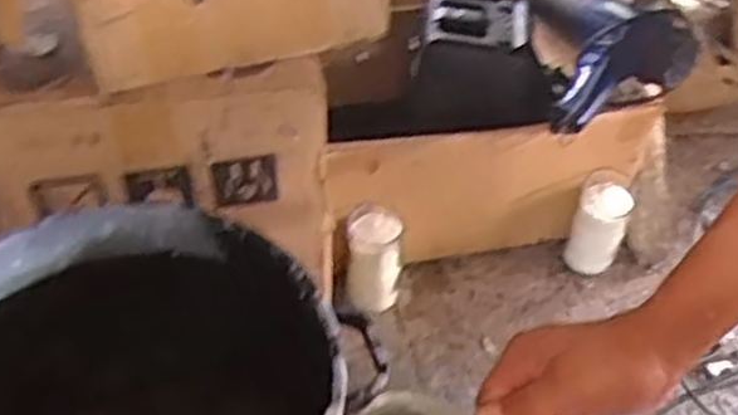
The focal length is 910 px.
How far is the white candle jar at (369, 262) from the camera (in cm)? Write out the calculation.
Edge pixels: (373, 206), (373, 318)
Physical span ≈ 13.7 cm
Span in the image = 318 − 206 = 112 px
Depth = focal length × physical span ÷ span in the image = 910 × 13.7 ÷ 112 = 111.3 cm
